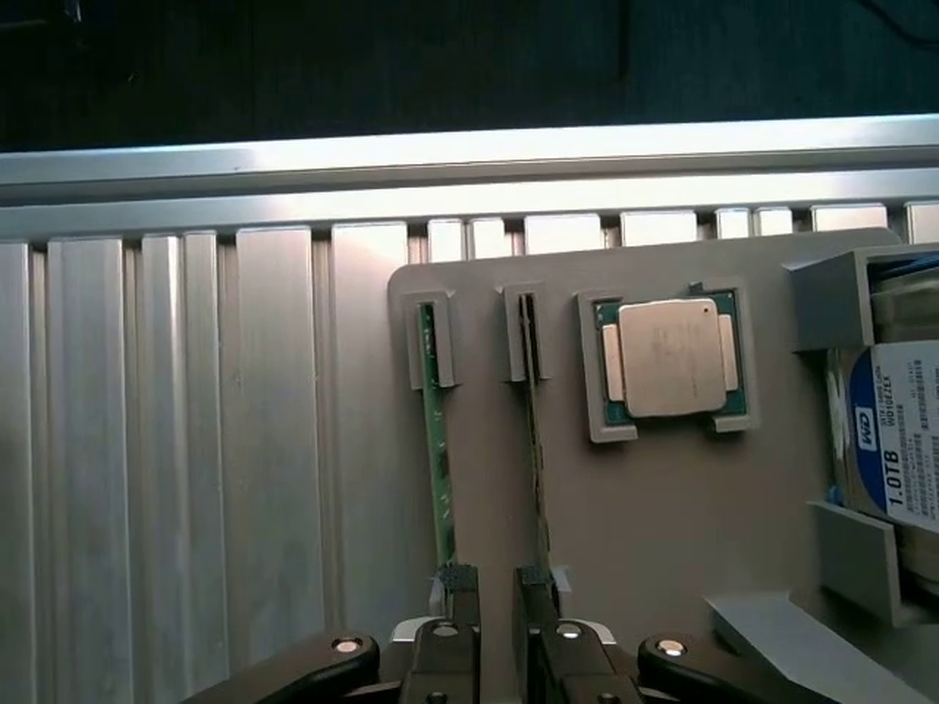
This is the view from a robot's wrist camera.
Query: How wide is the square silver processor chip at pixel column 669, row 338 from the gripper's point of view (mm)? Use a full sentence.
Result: In reality, the square silver processor chip at pixel column 669, row 338 is 37 mm wide.
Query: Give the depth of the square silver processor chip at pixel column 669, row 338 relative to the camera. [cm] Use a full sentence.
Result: The square silver processor chip at pixel column 669, row 338 is at a depth of 21.5 cm.
